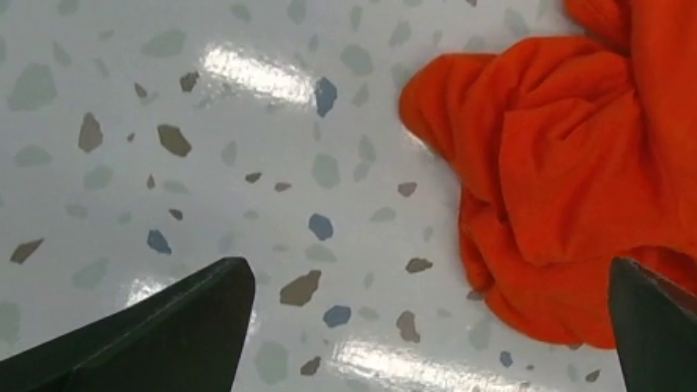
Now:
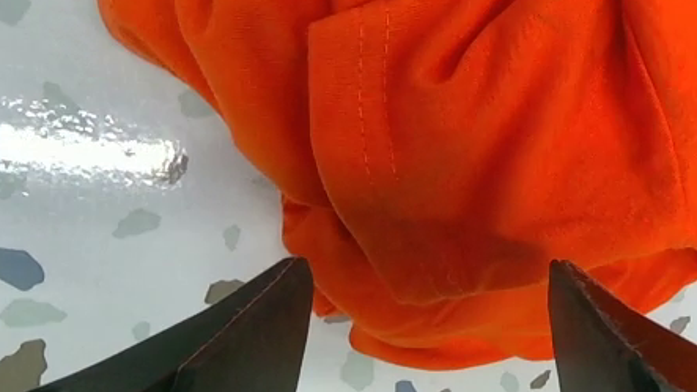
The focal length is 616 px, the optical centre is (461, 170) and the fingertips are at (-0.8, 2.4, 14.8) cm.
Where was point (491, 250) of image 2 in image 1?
[578, 229]
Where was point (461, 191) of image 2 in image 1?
[566, 195]
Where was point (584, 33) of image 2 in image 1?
[627, 132]
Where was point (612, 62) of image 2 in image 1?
[642, 149]
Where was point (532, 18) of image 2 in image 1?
[603, 121]
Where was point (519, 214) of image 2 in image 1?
[593, 213]
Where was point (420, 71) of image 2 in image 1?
[552, 135]
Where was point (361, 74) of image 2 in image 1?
[525, 134]
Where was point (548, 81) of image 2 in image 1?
[609, 150]
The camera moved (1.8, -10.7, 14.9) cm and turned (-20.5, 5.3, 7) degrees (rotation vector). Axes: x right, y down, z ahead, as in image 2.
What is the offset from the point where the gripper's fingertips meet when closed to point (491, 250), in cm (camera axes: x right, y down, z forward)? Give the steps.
In image 1: (578, 229)
Lens distortion: small
Without the rotation = (578, 229) rotated by (20.5, -5.3, -7) degrees = (515, -6)
Shift in y = -6 - 250 = -256 px
Pixels from centre = -6 - 170 = -176 px
Depth = (focal length × move down - pixels from centre × move ahead) / shift = (616 × (-10.7) - (-176) × 14.9) / (-256) = (-6591.2 - (-2622.4)) / (-256) = -3968.8 / (-256) = 15.5 cm
Right of the camera = (x - centre x) × depth / focal length = (491 - 461) × 15.5 / 616 = 0.8 cm
Down from the camera = (y - centre y) × depth / focal length = (250 - 170) × 15.5 / 616 = 2.0 cm
From the fingertips = (right, down, depth) - fingertips = (0.8, 2.0, 15.5) - (-0.8, 2.4, 14.8) = (1.6, -0.4, 0.7) cm
Between the fingers? maybe
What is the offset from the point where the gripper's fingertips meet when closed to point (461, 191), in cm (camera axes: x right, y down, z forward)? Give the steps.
In image 1: (566, 195)
Lens distortion: small
Without the rotation = (566, 195) rotated by (20.5, -5.3, -7) degrees = (500, -41)
Shift in y = -41 - 191 = -232 px
Pixels from centre = -41 - 170 = -211 px
Depth = (focal length × move down - pixels from centre × move ahead) / shift = (616 × (-10.7) - (-211) × 14.9) / (-232) = (-6591.2 - (-3143.9)) / (-232) = -3447.3 / (-232) = 14.9 cm
Right of the camera = (x - centre x) × depth / focal length = (461 - 461) × 14.9 / 616 = 0.0 cm
Down from the camera = (y - centre y) × depth / focal length = (191 - 170) × 14.9 / 616 = 0.5 cm
From the fingertips = (right, down, depth) - fingertips = (0.0, 0.5, 14.9) - (-0.8, 2.4, 14.8) = (0.8, -1.9, 0.1) cm
Between the fingers? maybe
